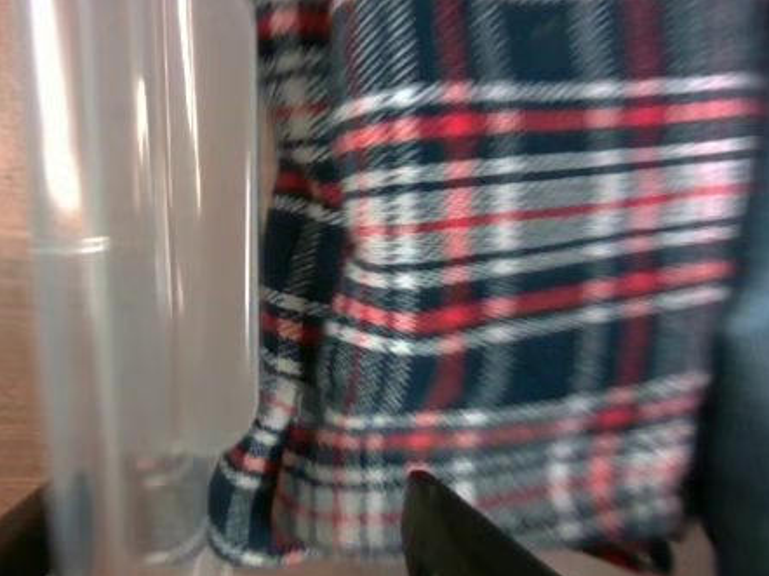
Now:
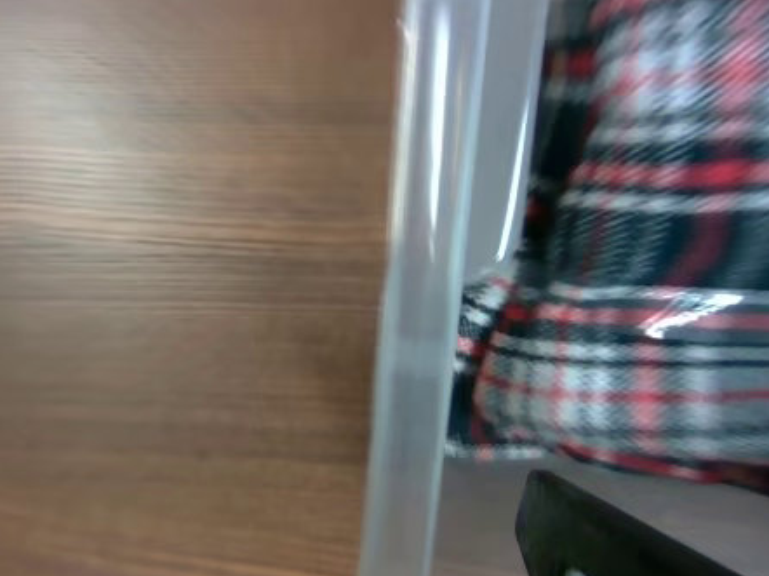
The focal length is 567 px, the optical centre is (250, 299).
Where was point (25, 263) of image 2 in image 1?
out of view
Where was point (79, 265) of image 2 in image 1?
out of view
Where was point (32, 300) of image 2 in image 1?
out of view
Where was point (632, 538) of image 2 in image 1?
on the gripper
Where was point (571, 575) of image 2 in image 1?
on the gripper
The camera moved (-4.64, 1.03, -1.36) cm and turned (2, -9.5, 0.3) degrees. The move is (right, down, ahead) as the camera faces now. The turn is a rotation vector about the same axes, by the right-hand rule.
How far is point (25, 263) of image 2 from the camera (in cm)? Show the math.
In image 1: out of view, so can't triangulate
Depth by eye ≈ 24.0 cm
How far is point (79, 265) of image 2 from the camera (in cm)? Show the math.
In image 1: out of view, so can't triangulate
Depth by eye ≈ 23.7 cm
